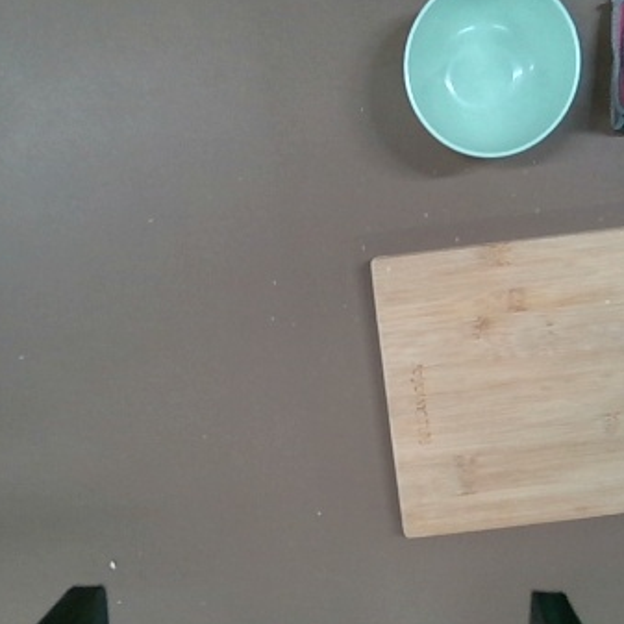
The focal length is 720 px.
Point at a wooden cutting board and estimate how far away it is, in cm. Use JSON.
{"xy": [536, 382], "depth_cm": 58.1}
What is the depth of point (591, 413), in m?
0.59
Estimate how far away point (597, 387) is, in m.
0.58
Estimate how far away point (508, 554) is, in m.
0.63
